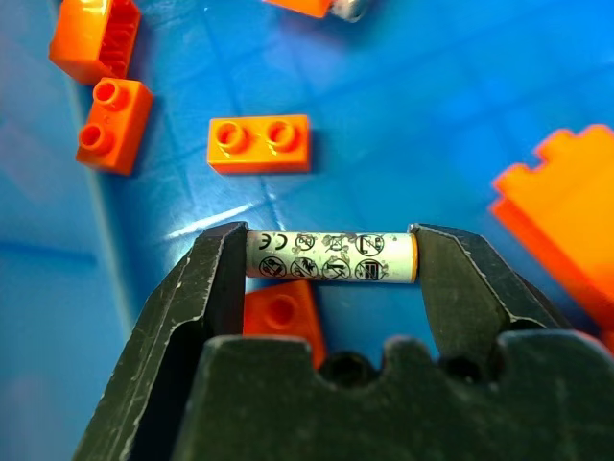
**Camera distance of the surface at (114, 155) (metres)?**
Approx. 0.121 m.

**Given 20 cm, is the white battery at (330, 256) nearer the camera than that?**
Yes.

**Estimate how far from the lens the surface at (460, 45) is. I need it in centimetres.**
Approx. 13.0 cm.

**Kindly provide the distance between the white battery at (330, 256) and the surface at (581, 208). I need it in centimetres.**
Approx. 6.4 cm.

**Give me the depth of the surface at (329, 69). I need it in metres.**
Approx. 0.134 m.

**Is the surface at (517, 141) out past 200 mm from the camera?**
No.

